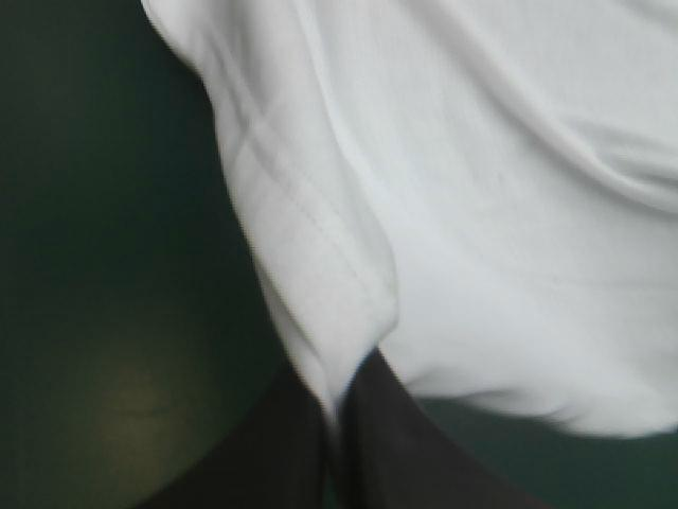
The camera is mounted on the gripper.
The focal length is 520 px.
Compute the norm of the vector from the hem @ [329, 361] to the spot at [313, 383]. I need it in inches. 0.4 in or so.
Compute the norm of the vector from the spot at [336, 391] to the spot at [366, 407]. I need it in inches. 0.7 in or so.
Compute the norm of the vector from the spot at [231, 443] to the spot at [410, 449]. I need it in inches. 1.0 in or so.
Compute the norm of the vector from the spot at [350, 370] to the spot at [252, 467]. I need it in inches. 1.3 in or so.
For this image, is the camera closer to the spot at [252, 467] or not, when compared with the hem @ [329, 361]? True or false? True.
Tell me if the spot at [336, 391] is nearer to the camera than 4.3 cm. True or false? False.
